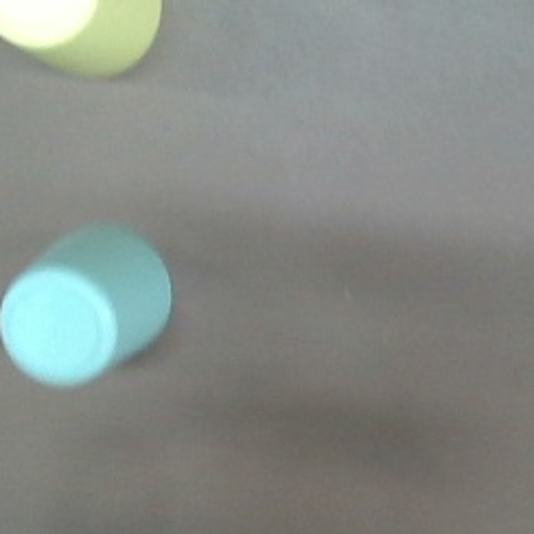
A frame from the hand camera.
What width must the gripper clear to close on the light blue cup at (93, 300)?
6 cm or so.
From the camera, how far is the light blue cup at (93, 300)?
38 cm.
